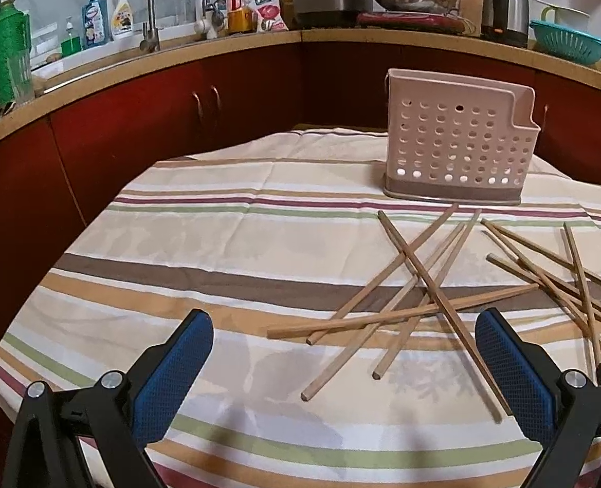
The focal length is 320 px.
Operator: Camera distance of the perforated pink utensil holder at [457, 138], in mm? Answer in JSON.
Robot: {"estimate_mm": 294}
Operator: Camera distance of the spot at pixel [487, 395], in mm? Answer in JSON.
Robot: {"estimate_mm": 168}
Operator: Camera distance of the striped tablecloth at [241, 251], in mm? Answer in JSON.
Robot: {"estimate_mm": 311}
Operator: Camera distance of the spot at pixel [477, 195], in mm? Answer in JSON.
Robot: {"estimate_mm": 332}
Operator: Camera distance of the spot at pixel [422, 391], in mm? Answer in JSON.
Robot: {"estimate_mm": 182}
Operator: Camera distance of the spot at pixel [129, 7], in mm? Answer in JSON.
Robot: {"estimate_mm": 854}
